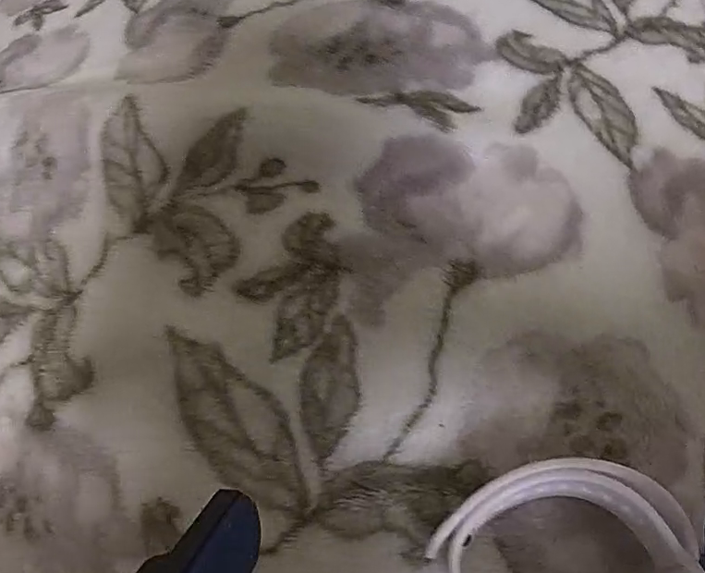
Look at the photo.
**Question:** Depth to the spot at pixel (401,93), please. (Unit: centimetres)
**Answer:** Close to 17.9 cm.

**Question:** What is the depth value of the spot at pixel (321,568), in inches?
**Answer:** Roughly 5.2 in.

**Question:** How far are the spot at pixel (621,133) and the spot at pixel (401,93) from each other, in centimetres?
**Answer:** About 7.3 cm.

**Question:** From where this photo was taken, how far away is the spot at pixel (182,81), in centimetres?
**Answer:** Around 19.3 cm.

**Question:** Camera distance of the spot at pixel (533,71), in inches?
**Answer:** 6.9 in, roughly.

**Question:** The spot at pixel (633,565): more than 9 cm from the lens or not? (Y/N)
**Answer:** Y

